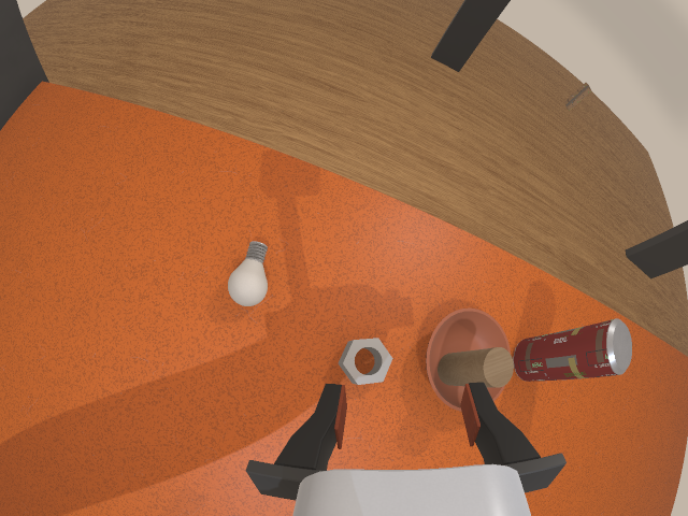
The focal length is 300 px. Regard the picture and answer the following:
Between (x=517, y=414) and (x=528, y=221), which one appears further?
(x=528, y=221)

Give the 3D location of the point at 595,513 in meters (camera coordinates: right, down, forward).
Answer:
(0.392, 0.425, 0.236)

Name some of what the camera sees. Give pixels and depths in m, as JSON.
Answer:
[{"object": "bowl", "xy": [461, 338], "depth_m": 0.287}, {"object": "bulb", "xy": [249, 277], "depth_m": 0.232}, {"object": "cylinder", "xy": [476, 368], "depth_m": 0.211}, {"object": "nut", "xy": [378, 361], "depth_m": 0.254}, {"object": "can", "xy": [575, 353], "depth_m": 0.210}]

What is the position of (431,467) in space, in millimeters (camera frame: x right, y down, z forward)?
(80, 206, 238)

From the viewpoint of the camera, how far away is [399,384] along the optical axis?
0.860 feet

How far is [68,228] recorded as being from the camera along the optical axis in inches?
9.07

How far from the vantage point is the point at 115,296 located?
227 mm

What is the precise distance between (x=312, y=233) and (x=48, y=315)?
297 mm

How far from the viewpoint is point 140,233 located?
0.825 ft

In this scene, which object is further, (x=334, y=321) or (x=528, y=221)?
(x=528, y=221)

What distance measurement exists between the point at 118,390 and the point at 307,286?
208mm

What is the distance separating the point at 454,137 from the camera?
1.564 metres

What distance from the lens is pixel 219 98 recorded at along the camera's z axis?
4.226 feet

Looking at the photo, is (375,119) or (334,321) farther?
(375,119)

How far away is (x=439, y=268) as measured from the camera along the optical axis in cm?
31.3

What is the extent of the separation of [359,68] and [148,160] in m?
1.704

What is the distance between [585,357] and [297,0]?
2732 millimetres

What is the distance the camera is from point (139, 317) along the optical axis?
0.228 m
